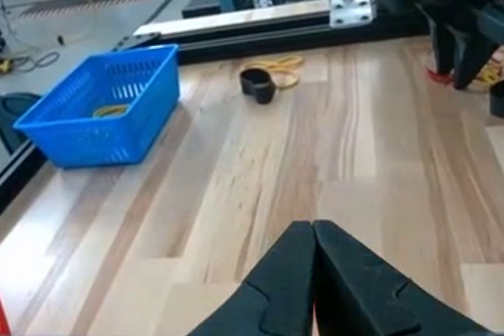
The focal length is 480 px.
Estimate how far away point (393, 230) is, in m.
0.311
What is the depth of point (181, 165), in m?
0.423
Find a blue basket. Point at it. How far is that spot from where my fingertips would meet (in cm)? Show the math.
Where the fingertips would meet: pixel (316, 244), depth ≈ 11.0 cm
Blue basket: pixel (126, 77), depth ≈ 53.9 cm
Forward = object depth - fingertip depth = 53.9 - 11.0 = 42.9 cm
Right of the fingertips ≈ -17.4 cm
Down from the fingertips ≈ -11.3 cm
Straight-line distance = √(forward² + right² + down²) = √(42.9² + (-17.4)² + (-11.3)²) = 47.7 cm
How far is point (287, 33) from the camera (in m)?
0.591
